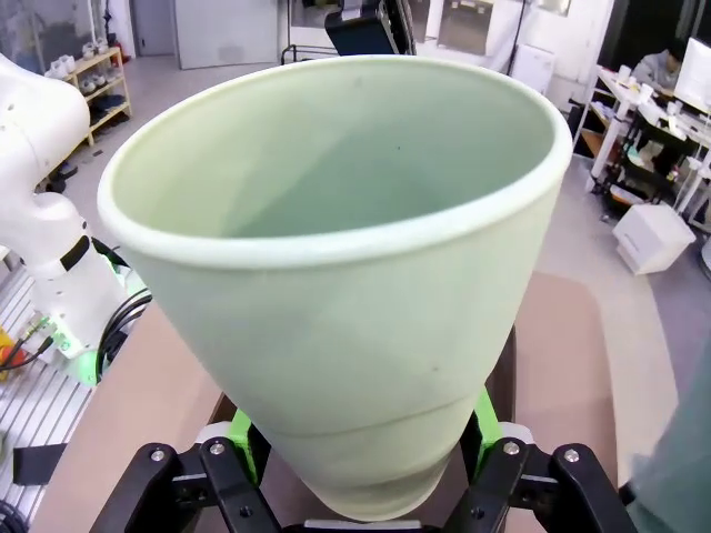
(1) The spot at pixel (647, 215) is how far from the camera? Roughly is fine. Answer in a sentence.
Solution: The spot at pixel (647, 215) sits 170 centimeters from the camera.
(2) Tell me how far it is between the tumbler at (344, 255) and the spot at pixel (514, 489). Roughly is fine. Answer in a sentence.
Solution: The direct distance between the tumbler at (344, 255) and the spot at pixel (514, 489) works out to 7 centimeters.
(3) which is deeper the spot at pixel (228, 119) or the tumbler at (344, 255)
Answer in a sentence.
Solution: Given the spot at pixel (228, 119) and the tumbler at (344, 255), the farther one from the lens is the spot at pixel (228, 119).
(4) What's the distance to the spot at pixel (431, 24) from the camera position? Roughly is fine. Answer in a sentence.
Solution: In camera coordinates, the spot at pixel (431, 24) has a depth of 304 centimeters.
